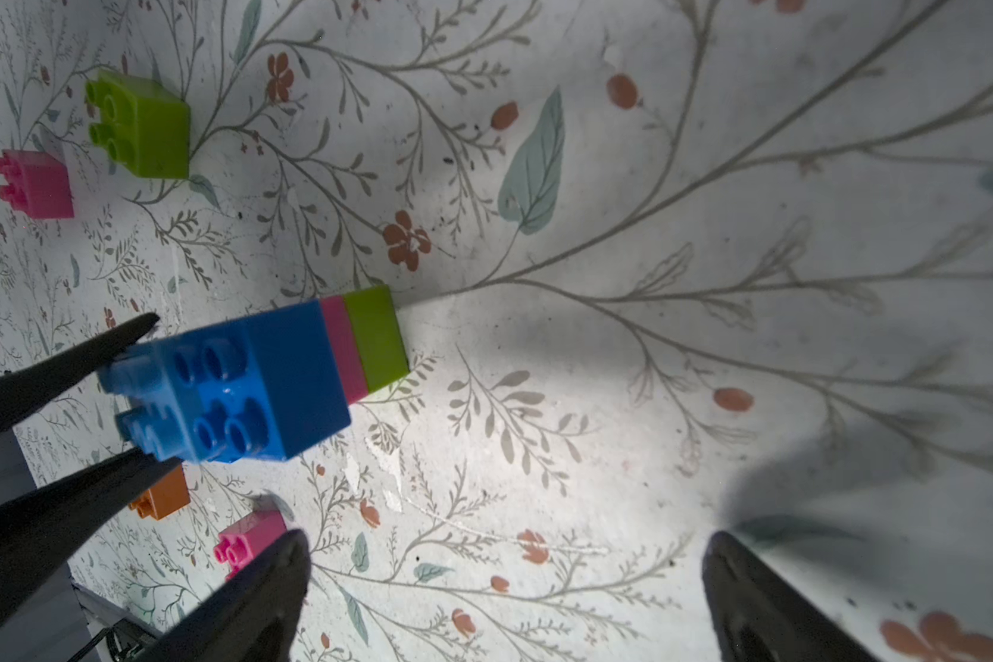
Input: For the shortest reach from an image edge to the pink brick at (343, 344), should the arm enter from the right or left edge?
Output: left
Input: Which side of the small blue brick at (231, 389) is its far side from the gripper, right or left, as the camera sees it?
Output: left
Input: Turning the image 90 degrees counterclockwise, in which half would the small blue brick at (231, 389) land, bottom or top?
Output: bottom
